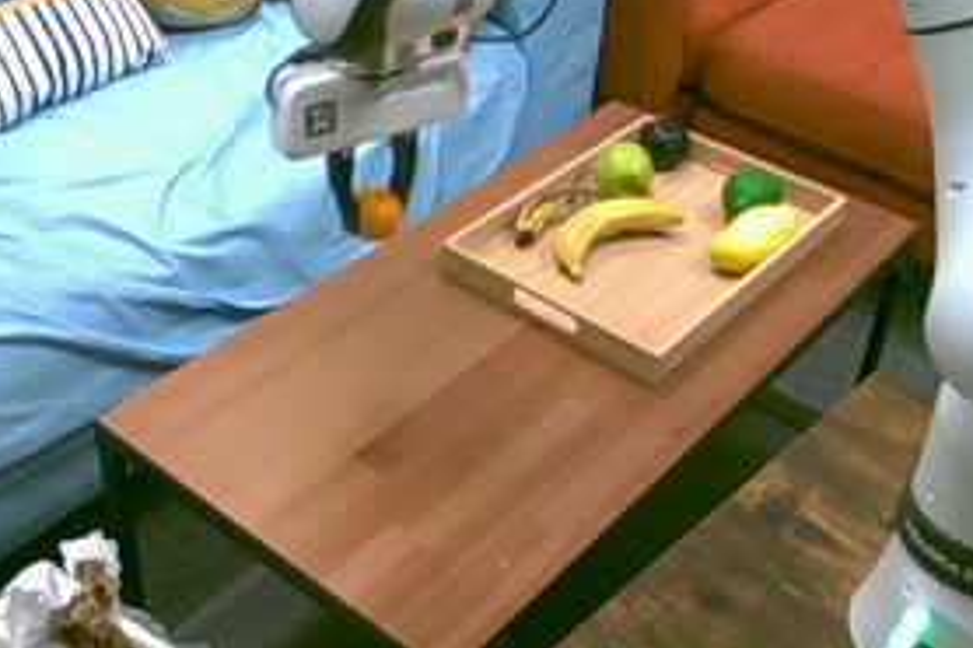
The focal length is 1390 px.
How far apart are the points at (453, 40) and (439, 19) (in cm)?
14.5
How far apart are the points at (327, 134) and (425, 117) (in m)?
0.103
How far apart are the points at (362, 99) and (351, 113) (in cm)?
1.6
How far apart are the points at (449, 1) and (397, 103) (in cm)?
18.2
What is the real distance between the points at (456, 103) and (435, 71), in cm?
4.2
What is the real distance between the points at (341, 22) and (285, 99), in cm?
17.2
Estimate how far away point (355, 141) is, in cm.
127.6
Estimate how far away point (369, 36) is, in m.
1.075
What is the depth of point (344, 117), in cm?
125.8
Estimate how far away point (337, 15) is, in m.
1.071
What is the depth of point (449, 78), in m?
1.300
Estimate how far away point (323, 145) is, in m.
1.259
